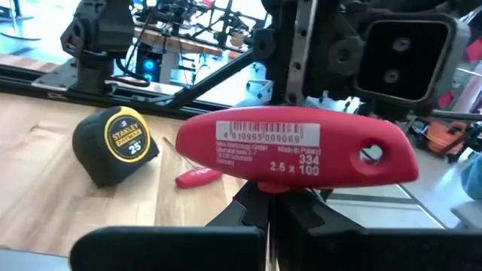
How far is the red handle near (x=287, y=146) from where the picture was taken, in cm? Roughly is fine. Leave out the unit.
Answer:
7
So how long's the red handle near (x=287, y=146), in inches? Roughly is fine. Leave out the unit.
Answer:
3
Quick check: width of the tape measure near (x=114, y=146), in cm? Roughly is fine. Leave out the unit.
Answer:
8
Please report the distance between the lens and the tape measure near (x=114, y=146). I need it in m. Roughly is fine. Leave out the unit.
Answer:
0.27
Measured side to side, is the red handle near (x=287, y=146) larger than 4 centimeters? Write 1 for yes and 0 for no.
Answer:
0
